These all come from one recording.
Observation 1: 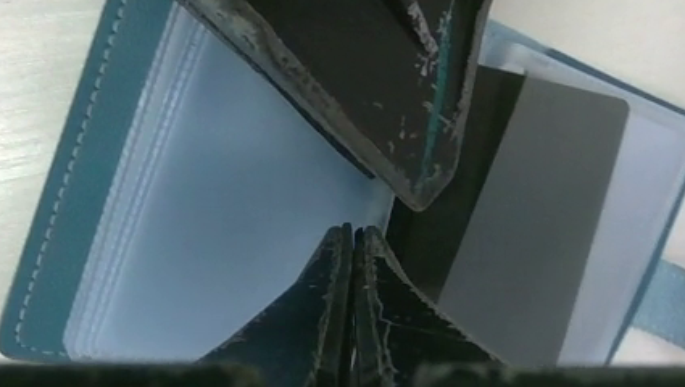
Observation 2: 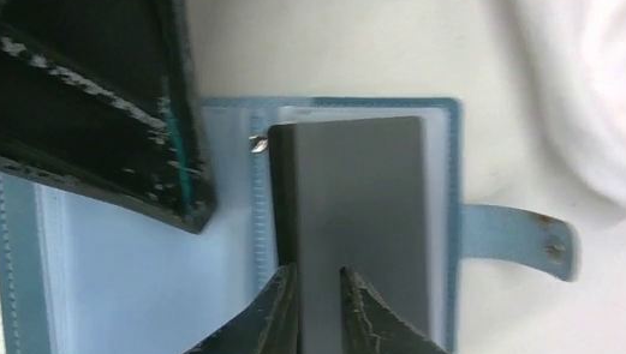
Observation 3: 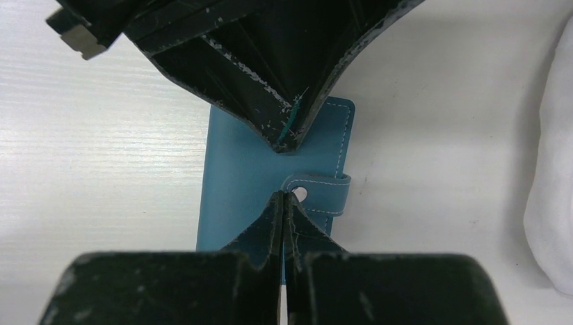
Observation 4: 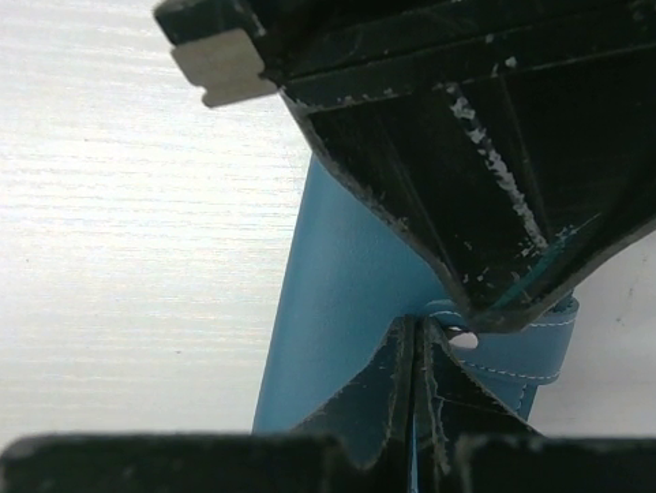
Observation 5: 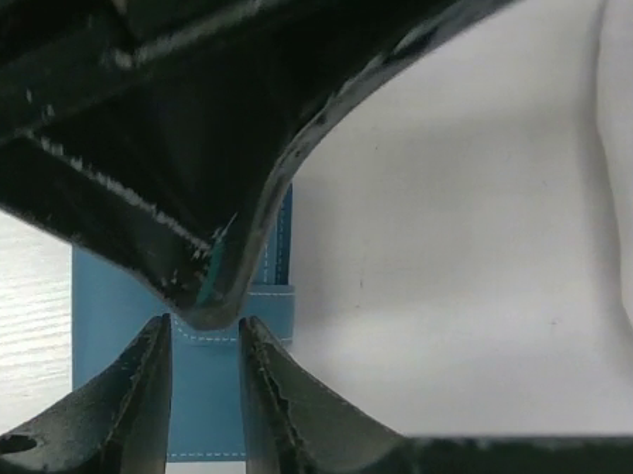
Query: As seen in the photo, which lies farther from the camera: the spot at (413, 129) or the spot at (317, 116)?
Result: The spot at (413, 129)
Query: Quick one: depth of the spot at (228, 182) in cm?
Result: 10.9 centimeters
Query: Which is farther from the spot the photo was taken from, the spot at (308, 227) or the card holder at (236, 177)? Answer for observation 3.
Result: The card holder at (236, 177)
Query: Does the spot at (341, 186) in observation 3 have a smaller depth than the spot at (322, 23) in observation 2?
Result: Yes
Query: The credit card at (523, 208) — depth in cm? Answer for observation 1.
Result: 17.0 centimeters
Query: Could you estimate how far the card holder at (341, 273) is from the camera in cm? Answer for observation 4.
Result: 15.7 centimeters
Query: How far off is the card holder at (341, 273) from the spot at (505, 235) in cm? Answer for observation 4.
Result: 6.0 centimeters
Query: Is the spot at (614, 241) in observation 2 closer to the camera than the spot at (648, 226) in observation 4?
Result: No
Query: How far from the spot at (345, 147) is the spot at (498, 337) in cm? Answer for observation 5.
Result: 9.6 centimeters
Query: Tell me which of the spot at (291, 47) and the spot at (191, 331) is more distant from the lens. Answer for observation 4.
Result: The spot at (191, 331)
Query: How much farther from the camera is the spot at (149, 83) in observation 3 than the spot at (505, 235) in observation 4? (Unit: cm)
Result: 6.1 centimeters
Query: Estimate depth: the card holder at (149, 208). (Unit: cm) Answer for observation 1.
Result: 15.5 centimeters
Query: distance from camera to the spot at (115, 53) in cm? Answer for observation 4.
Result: 16.4 centimeters
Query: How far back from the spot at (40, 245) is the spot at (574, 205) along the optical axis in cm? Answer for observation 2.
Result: 6.8 centimeters
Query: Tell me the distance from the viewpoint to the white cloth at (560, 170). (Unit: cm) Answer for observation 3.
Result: 15.3 centimeters
